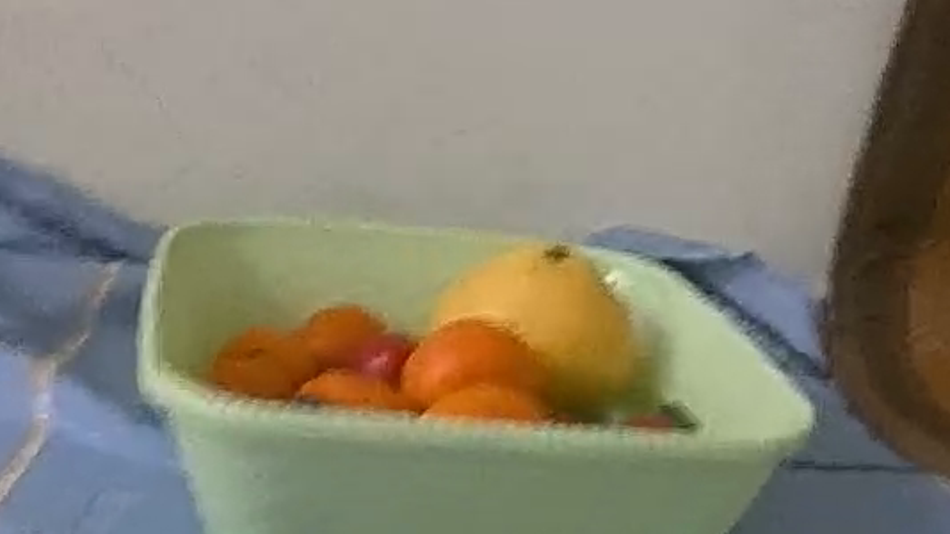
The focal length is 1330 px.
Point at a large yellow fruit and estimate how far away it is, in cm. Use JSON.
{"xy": [554, 298], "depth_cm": 39.8}
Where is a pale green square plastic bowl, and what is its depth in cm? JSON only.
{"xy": [296, 490], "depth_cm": 29.8}
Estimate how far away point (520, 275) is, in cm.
40.2
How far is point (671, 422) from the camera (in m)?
0.406
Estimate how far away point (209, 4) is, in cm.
45.1
